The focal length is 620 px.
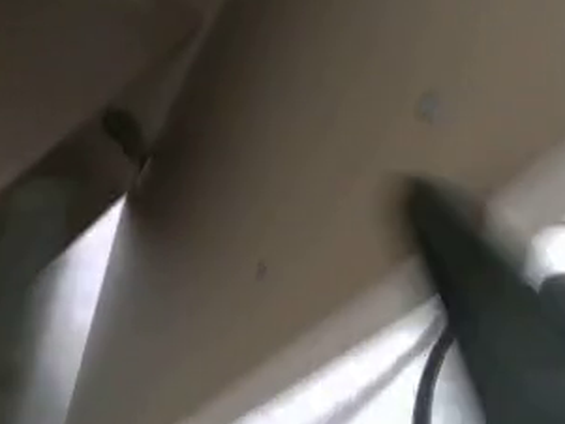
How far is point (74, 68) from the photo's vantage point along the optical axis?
0.429m

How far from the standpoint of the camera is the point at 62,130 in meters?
0.397

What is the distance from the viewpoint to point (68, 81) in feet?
1.382

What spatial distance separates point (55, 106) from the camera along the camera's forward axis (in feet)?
1.322

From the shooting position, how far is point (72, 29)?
45.0 cm
